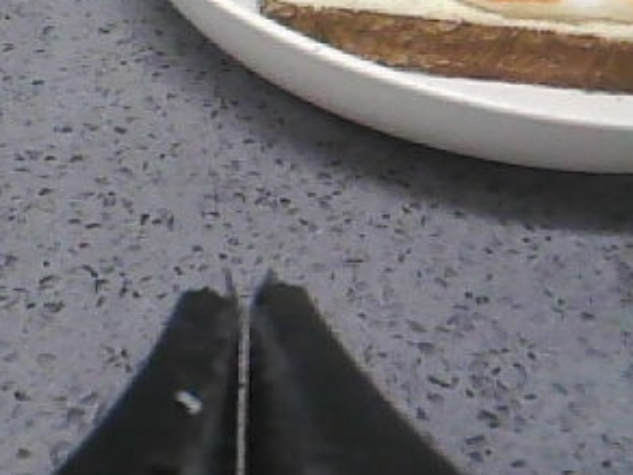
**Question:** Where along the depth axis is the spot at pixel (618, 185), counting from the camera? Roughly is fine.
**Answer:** 23 cm

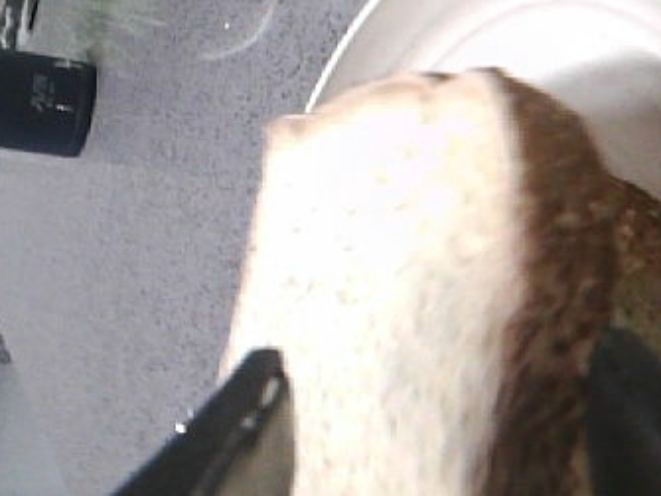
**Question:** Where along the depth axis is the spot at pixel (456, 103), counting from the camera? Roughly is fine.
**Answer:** 16 cm

